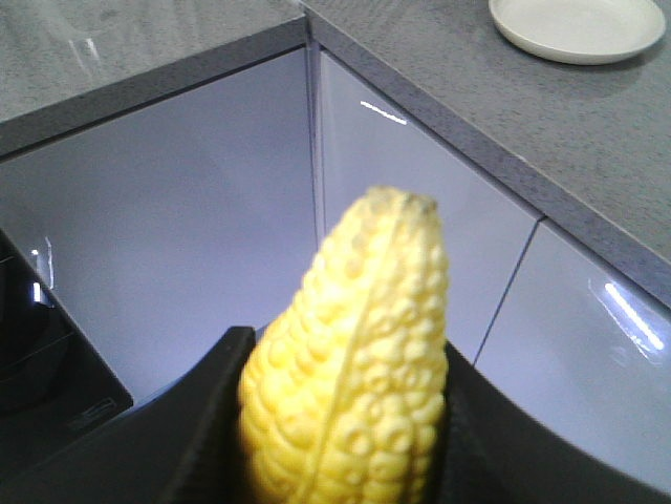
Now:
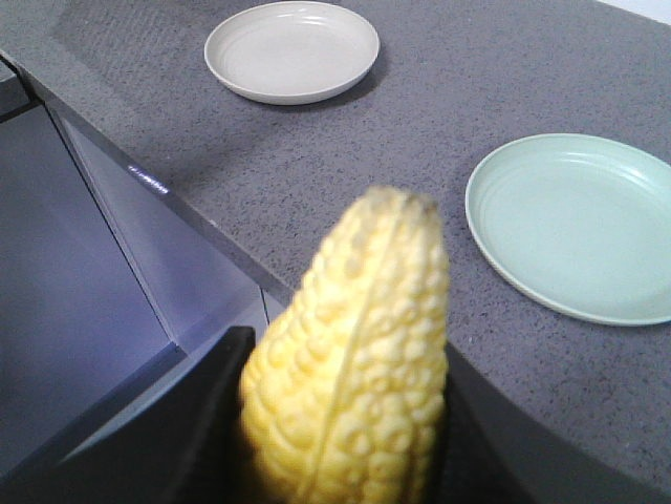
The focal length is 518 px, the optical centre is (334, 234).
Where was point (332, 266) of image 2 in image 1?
moved
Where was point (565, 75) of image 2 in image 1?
out of view
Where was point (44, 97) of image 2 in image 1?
[322, 38]
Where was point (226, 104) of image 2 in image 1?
[509, 58]
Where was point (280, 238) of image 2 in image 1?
[591, 179]
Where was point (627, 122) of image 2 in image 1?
out of view
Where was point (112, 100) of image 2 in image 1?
[400, 45]
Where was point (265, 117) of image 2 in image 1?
[550, 73]
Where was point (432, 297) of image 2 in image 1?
moved
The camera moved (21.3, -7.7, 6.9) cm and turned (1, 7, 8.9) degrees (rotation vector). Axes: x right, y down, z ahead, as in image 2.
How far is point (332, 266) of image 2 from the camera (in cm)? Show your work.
In image 1: it moved, so can't triangulate
Estimated depth ≈ 8.7 cm
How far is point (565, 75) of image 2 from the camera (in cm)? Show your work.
In image 1: out of view, so can't triangulate
Estimated depth ≈ 58.9 cm
